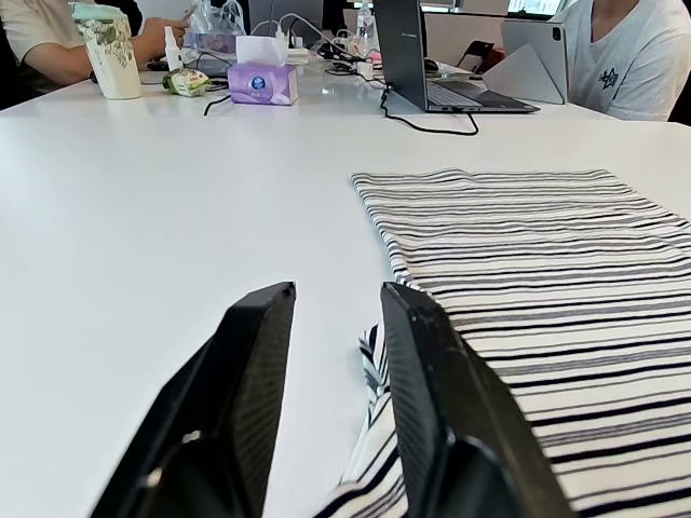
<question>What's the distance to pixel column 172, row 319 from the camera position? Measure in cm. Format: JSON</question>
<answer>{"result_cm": 19.8}</answer>
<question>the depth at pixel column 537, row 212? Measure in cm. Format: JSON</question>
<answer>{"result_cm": 32.6}</answer>
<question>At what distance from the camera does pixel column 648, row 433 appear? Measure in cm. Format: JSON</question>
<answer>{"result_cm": 15.2}</answer>
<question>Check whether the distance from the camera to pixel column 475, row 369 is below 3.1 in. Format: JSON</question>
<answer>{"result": true}</answer>
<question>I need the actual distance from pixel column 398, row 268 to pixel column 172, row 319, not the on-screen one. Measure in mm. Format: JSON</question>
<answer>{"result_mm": 154}</answer>
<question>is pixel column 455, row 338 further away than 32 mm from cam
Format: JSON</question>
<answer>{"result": true}</answer>
